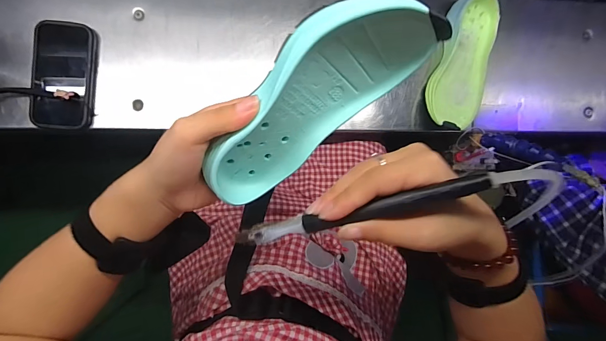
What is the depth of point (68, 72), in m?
0.461
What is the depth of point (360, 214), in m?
0.205
